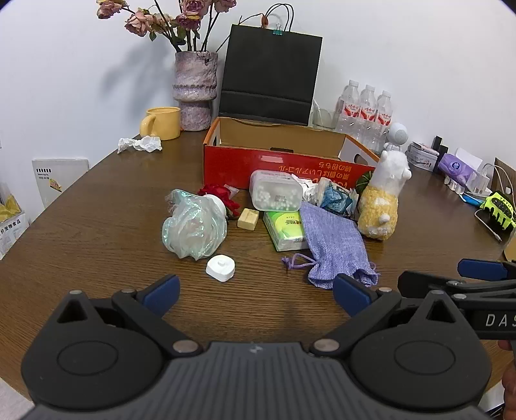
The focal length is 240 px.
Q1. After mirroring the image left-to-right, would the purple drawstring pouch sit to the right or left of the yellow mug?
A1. Left.

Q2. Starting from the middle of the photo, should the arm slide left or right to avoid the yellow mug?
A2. Right.

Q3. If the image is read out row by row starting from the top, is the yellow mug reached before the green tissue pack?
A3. Yes.

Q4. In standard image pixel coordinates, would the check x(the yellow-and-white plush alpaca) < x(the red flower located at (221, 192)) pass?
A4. No.

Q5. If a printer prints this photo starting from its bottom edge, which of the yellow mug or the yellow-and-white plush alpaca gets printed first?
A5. The yellow-and-white plush alpaca.

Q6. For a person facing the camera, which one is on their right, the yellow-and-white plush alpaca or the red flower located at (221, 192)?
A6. The red flower.

